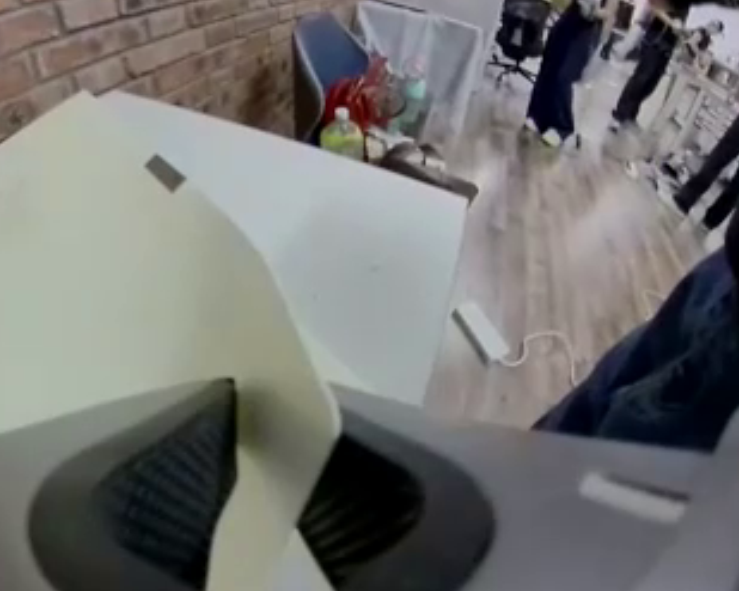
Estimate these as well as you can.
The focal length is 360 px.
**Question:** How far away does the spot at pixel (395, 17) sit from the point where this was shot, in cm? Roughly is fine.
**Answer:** about 143 cm

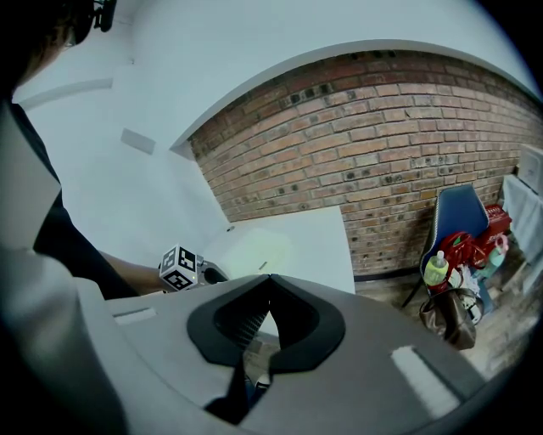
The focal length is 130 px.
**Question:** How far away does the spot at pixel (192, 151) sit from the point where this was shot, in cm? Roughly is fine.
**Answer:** about 75 cm

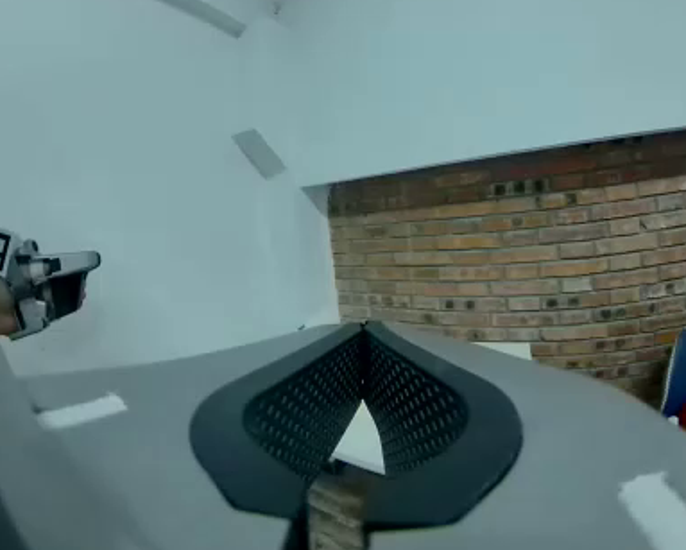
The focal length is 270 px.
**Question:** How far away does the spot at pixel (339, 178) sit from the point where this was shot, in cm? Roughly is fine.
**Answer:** about 95 cm

